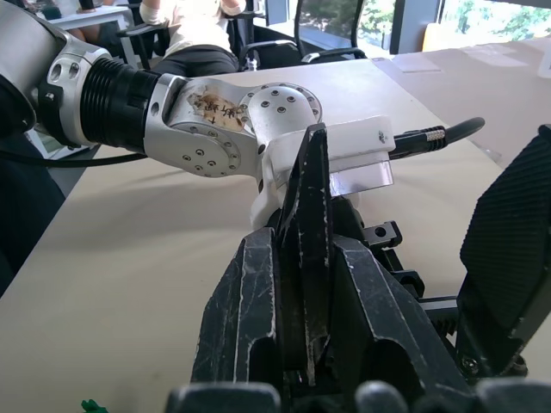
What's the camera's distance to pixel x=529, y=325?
I'd estimate 80 mm.

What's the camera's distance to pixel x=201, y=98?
I'd estimate 219 mm.

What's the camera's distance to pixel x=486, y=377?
I'd estimate 93 mm.

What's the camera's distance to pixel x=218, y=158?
I'd estimate 229 mm.

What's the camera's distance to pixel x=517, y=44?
I'd estimate 598 mm.

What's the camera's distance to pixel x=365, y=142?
I'd estimate 119 mm.

